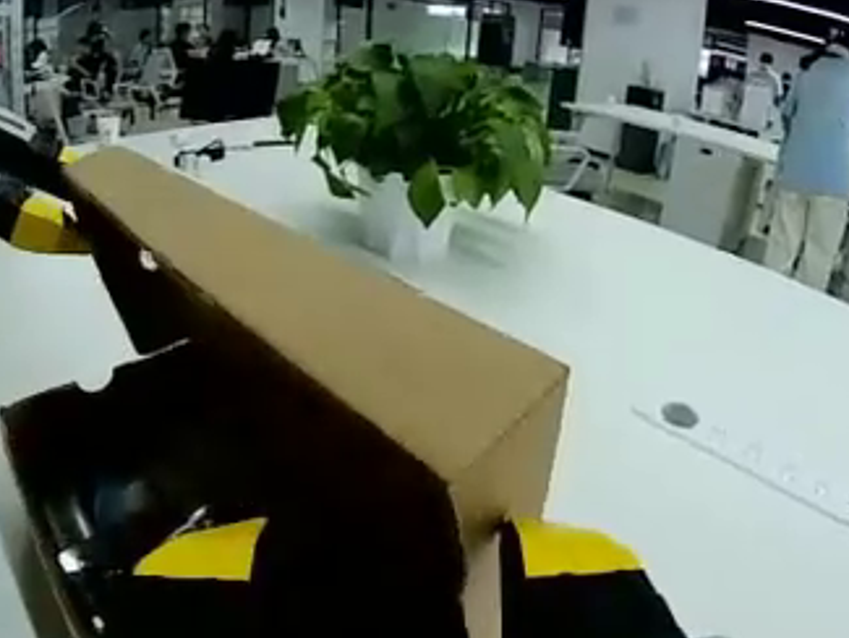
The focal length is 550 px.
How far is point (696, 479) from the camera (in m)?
0.39
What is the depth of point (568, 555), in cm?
8.7
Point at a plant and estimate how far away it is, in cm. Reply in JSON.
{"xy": [448, 124], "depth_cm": 65.2}
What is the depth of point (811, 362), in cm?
55.6
